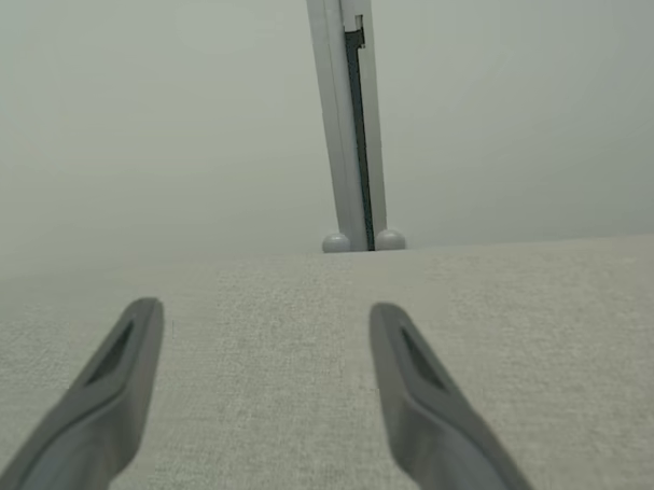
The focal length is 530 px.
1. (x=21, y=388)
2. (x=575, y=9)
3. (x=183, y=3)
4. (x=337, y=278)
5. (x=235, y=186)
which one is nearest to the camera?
(x=21, y=388)

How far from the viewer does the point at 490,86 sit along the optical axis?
61.2cm

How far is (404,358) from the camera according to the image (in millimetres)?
93

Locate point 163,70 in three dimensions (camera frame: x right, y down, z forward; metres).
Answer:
(-0.203, -0.216, 0.655)

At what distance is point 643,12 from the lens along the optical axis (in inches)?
21.99

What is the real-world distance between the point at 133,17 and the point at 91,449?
2.193 ft

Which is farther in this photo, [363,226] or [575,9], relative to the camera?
[363,226]

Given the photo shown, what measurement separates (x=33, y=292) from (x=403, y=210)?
44.7cm

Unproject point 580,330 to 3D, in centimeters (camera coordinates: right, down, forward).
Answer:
(13.4, 4.6, 29.0)

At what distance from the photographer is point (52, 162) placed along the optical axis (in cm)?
73.6

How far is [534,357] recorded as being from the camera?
0.894ft

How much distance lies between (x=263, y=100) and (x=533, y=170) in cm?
33.0

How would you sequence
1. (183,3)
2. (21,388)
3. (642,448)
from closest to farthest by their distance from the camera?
1. (642,448)
2. (21,388)
3. (183,3)

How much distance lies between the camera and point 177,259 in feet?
2.553

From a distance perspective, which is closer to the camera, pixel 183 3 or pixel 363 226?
pixel 183 3

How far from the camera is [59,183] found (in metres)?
0.751

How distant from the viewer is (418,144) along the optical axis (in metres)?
0.654

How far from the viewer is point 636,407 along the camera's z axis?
23.6 cm

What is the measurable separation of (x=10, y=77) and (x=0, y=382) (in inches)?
21.45

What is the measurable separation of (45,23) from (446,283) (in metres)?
0.605

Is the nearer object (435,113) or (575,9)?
(575,9)

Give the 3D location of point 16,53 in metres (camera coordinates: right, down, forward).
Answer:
(-0.406, -0.252, 0.670)

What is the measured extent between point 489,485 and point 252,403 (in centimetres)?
20.3
